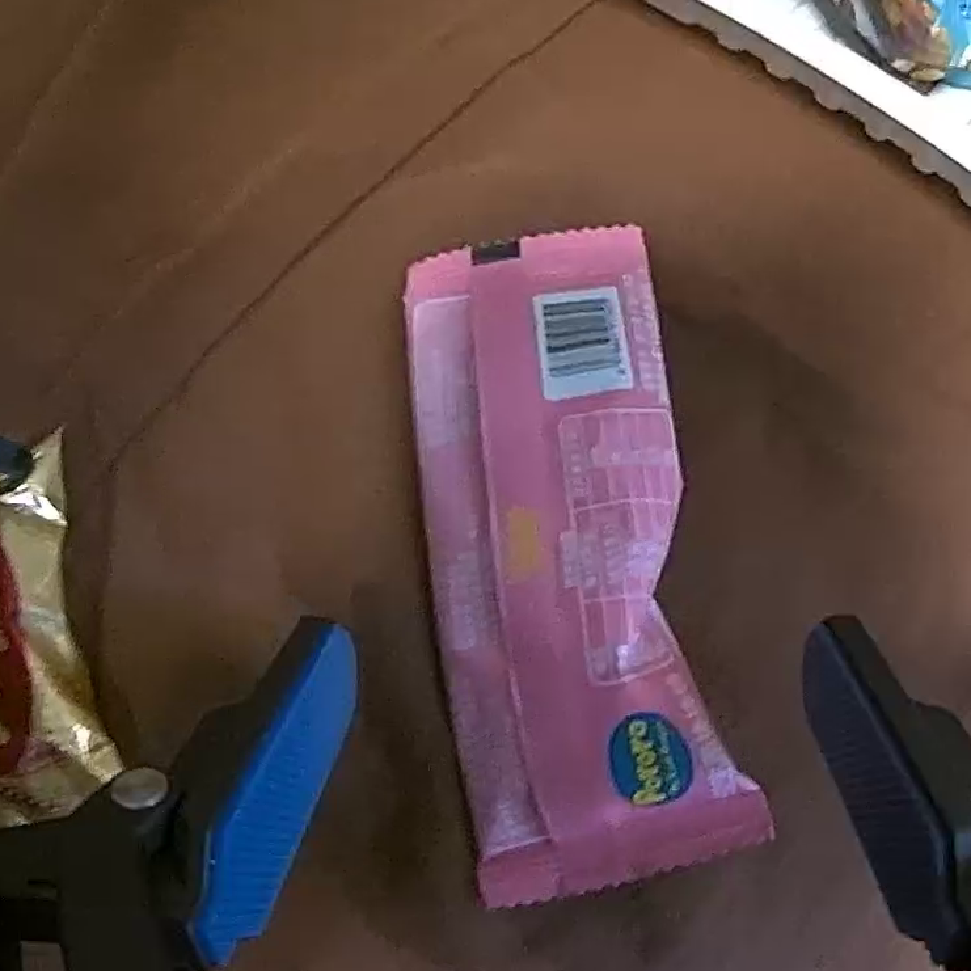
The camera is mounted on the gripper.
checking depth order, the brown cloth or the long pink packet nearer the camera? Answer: The long pink packet
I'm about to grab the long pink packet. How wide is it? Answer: 41 mm
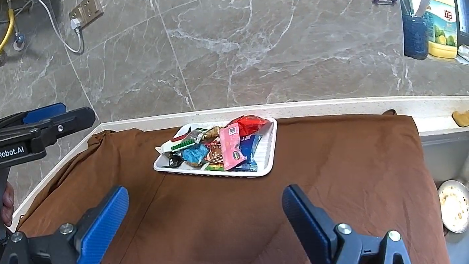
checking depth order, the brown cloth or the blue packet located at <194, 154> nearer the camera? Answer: The brown cloth
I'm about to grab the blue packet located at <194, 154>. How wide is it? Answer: 64 mm
